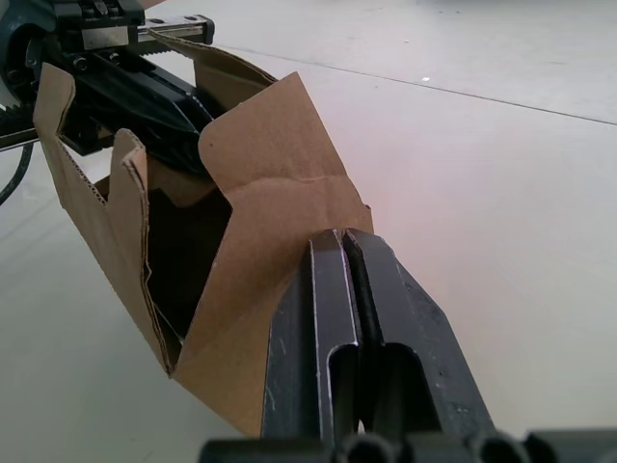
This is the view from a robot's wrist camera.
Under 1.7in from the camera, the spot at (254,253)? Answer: no
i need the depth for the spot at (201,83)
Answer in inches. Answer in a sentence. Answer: Its depth is about 5.0in.
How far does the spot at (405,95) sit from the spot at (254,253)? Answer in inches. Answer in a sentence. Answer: It comes to 8.8in.
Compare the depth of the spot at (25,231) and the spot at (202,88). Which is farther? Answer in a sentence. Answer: The more distant is the spot at (25,231).
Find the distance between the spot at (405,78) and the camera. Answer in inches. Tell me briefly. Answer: 11.5in from the camera.
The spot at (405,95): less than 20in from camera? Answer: yes
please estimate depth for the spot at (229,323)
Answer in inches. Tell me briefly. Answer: About 3.7in from the camera.
